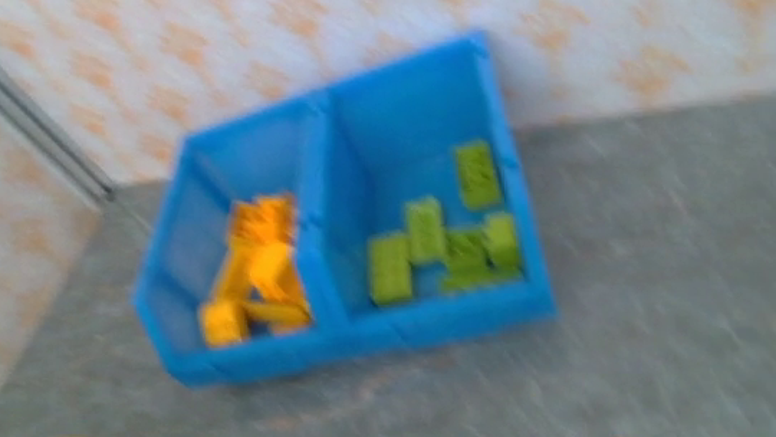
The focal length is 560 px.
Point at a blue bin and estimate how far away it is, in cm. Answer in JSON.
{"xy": [361, 147], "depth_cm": 55.2}
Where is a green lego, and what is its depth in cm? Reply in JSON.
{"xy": [479, 183], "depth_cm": 49.2}
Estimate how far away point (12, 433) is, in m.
0.572
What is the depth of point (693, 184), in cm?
43.3
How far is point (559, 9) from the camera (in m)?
0.453
